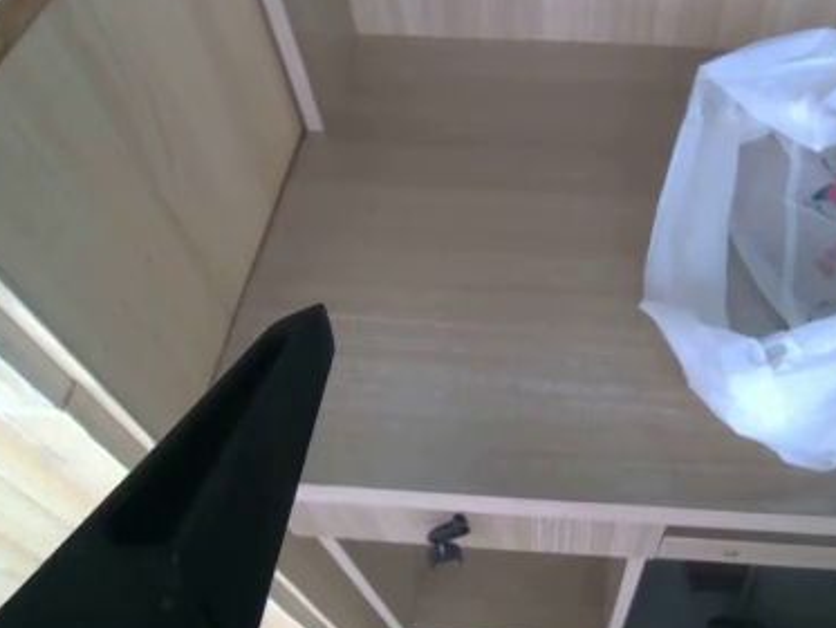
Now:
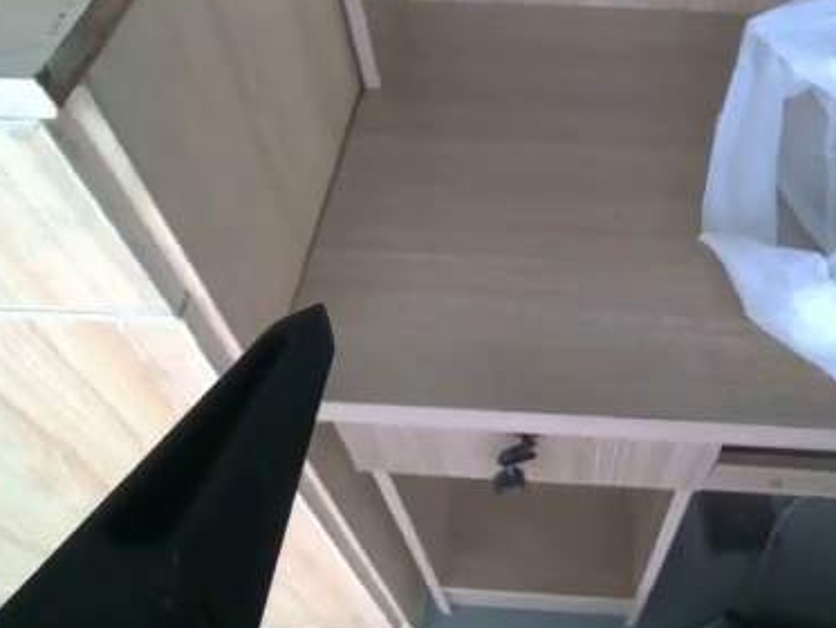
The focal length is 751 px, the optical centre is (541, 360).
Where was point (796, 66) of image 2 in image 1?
[755, 110]
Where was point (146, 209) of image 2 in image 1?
[10, 304]
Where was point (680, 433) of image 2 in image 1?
[621, 515]
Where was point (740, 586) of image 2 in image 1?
[717, 626]
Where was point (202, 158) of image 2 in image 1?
[86, 237]
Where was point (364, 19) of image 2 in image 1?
[300, 62]
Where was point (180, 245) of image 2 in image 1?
[56, 336]
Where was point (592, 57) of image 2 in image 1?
[547, 96]
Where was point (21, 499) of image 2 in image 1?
out of view
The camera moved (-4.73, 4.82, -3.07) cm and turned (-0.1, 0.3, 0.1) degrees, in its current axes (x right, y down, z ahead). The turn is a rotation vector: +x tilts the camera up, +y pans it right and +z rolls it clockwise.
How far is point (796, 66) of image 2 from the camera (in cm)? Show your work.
Match in image 1: (755, 110)
Lens distortion: small
With the camera's turn undone = (755, 110) rotated by (0.1, -0.3, -0.1) degrees = (750, 109)
Shift in x = 750 - 796 = -46 px
Pixels from centre = 750 - 541 = 209 px
Depth = (focal length * move right - pixels from centre * move ahead) / shift = (751 * (-4.73) - 209 * (-3.07)) / (-46) = (-3552.23 - (-641.63)) / (-46) = -2910.6 / (-46) = 63.3 cm
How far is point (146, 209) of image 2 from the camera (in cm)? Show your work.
Match in image 1: (10, 304)
Lens distortion: small
With the camera's turn undone = (10, 304) rotated by (0.1, -0.3, -0.1) degrees = (4, 303)
Shift in x = 4 - 146 = -142 px
Pixels from centre = 4 - 541 = -537 px
Depth = (focal length * move right - pixels from centre * move ahead) / shift = (751 * (-4.73) - (-537) * (-3.07)) / (-142) = (-3552.23 - 1648.59) / (-142) = -5200.82 / (-142) = 36.6 cm
